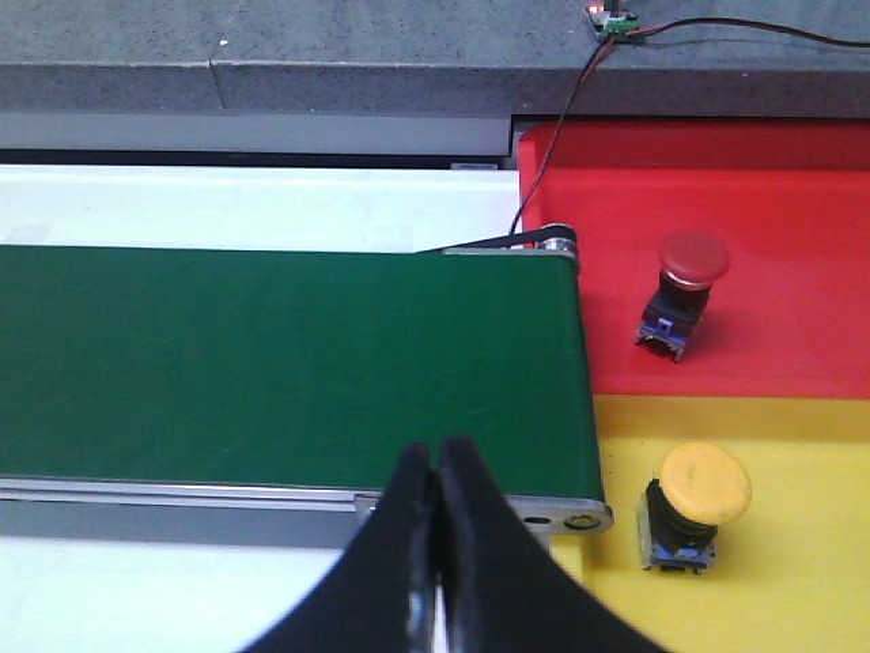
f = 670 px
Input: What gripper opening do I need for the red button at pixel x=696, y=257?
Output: The width across the red button at pixel x=696, y=257 works out to 3.6 cm.
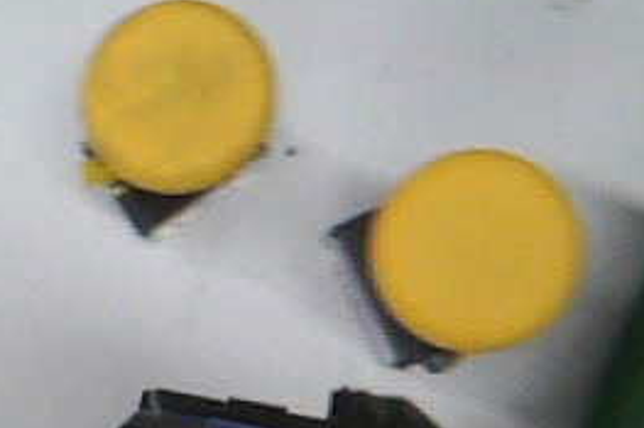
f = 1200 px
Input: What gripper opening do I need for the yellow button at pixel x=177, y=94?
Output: The width across the yellow button at pixel x=177, y=94 works out to 3.6 cm.
